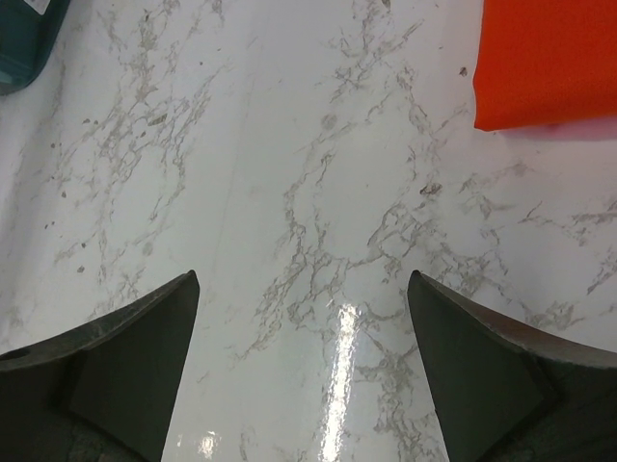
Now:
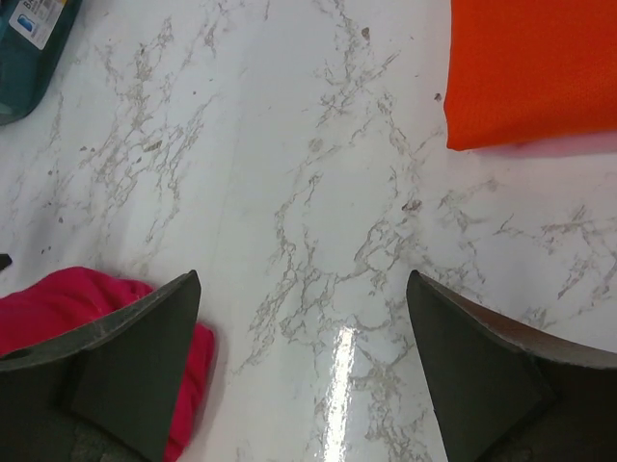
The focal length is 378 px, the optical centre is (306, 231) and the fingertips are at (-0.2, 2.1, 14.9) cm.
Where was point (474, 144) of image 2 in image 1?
[503, 125]
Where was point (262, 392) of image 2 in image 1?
[268, 378]
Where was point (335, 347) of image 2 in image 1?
[345, 336]
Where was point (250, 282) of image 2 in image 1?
[257, 264]
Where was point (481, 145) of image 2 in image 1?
[510, 126]
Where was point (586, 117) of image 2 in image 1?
out of view
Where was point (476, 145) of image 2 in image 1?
[505, 126]
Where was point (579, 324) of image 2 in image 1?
[610, 322]
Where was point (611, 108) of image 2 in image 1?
out of view
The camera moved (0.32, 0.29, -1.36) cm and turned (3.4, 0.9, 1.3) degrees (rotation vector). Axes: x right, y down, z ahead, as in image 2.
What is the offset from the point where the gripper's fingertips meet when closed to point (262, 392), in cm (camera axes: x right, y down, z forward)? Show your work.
In image 1: (268, 378)
Lens distortion: small
Corrected for the turn = (268, 378) rotated by (-3.4, -0.9, -1.3) degrees = (265, 406)
Parallax in y = 406 − 392 = 14 px
Pixels from centre = 406 − 231 = 175 px
Depth = (focal length × move down − pixels from centre × move ahead) / parallax = (378 × 0.29 − 175 × (-1.36)) / 14 = (109.62 − (-238)) / 14 = 347.62 / 14 = 24.8 cm
Right of the camera = (x − centre x) × depth / focal length = (262 − 306) × 24.8 / 378 = -2.9 cm
Down from the camera = (y − centre y) × depth / focal length = (392 − 231) × 24.8 / 378 = 10.6 cm
From the fingertips = (right, down, depth) − fingertips = (-2.9, 10.6, 24.8) − (-0.2, 2.1, 14.9) = (-2.7, 8.5, 9.9) cm
Would the fingertips close on that exact spot? no
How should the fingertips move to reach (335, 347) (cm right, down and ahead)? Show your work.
In image 1: (345, 336)
Lens distortion: small, but the parallax is too slight for a reliable depth
Depth ≈ 24.5 cm
Right of the camera = (x − centre x) × depth / focal length = (335 − 306) × 24.5 / 378 = 1.9 cm
Down from the camera = (y − centre y) × depth / focal length = (347 − 231) × 24.5 / 378 = 7.5 cm
From the fingertips = (right, down, depth) − fingertips = (1.9, 7.5, 24.5) − (-0.2, 2.1, 14.9) = (2.1, 5.4, 9.6) cm
Would the fingertips close on that exact spot? no
